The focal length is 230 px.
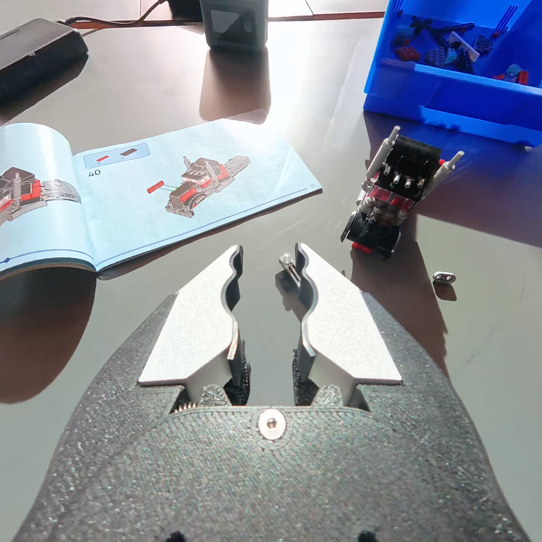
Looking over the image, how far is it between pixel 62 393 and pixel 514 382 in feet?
0.944

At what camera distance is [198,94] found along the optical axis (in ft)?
0.847

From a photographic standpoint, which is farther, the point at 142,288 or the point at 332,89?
the point at 332,89

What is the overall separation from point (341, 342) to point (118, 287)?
6.37 inches

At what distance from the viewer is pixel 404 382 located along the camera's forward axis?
6.2cm

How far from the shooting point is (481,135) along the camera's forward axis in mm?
245

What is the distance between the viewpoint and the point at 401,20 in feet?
1.136

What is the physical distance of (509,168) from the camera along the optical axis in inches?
9.17

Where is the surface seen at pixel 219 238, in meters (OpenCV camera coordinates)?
(-0.042, -0.027, 0.185)

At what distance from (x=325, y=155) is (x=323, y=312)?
0.199 meters

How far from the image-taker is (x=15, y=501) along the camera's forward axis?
0.383 ft

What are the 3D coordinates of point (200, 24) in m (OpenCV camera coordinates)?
(-0.100, -0.348, 0.321)

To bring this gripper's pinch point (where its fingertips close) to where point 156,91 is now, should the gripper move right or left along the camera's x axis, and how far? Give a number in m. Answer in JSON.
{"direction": "left", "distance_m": 0.130}

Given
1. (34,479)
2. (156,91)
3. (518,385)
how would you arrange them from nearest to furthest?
(34,479) < (518,385) < (156,91)

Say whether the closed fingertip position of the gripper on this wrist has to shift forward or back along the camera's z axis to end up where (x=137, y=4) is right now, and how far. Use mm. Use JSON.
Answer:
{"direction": "forward", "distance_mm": 184}

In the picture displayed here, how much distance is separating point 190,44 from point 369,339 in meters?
0.416

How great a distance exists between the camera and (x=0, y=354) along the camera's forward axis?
0.470 ft

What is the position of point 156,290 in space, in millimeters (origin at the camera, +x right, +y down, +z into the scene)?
(-83, 14, 165)

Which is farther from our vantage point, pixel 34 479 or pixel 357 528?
pixel 34 479

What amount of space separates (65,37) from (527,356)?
52.7 centimetres

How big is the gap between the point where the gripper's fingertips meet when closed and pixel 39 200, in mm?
160

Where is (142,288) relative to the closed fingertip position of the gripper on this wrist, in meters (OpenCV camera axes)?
(-0.094, 0.029, 0.013)

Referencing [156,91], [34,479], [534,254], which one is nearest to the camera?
[34,479]

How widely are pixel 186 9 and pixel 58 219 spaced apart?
1.271 ft

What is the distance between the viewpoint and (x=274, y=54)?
299 millimetres

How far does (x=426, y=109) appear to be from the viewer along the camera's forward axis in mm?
235

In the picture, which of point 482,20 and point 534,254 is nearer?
point 534,254
